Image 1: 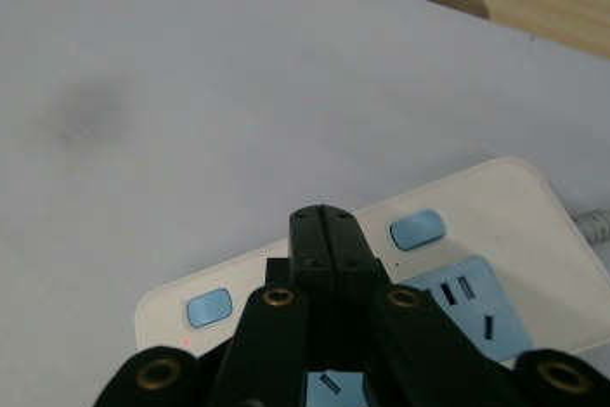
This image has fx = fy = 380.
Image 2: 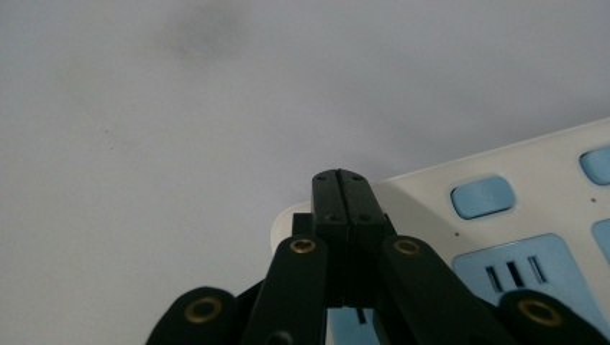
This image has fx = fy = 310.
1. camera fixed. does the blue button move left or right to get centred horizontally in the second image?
left
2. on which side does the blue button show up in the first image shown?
left
